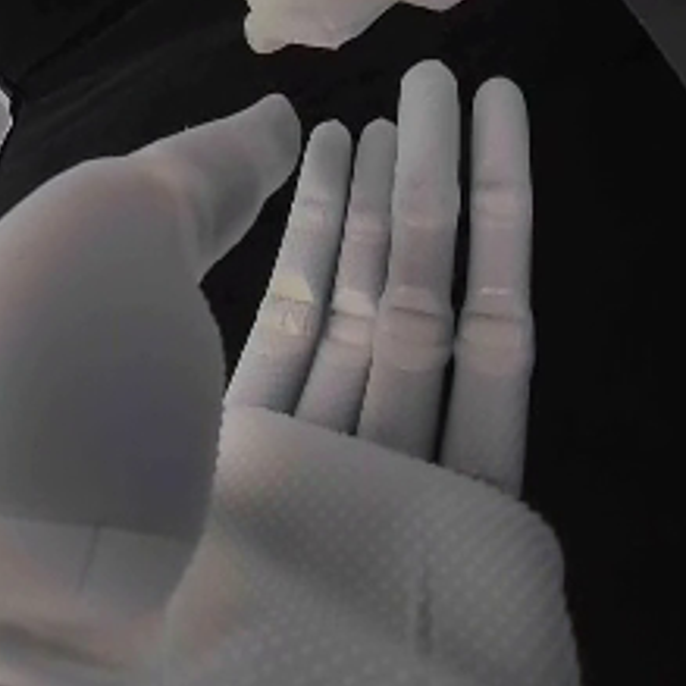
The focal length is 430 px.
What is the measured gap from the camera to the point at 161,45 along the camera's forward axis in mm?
877

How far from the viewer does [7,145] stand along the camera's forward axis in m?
1.08

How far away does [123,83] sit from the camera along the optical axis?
0.89 meters

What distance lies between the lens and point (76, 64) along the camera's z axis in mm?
1039

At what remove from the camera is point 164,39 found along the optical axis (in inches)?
34.64

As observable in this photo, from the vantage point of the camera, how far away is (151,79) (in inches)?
32.89

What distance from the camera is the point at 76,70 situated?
1032 millimetres

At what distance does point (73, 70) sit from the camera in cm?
103.4
